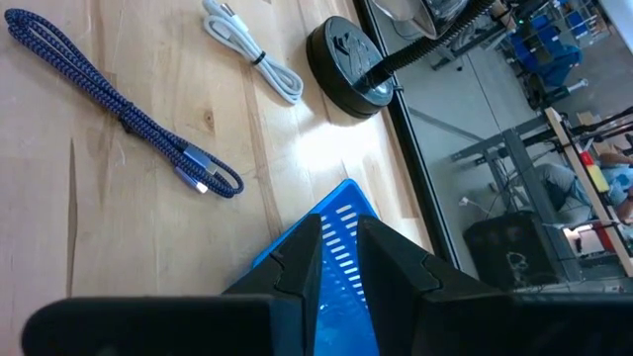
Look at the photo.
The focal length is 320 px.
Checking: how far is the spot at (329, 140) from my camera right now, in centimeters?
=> Approx. 33.5 cm.
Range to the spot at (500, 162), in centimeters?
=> Approx. 283.3 cm.
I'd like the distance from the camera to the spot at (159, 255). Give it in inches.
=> Approx. 7.2 in.
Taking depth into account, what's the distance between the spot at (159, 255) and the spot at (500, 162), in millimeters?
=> Approx. 3172 mm.
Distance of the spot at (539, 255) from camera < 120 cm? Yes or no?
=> No.
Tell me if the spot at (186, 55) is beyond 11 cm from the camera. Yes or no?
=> Yes.
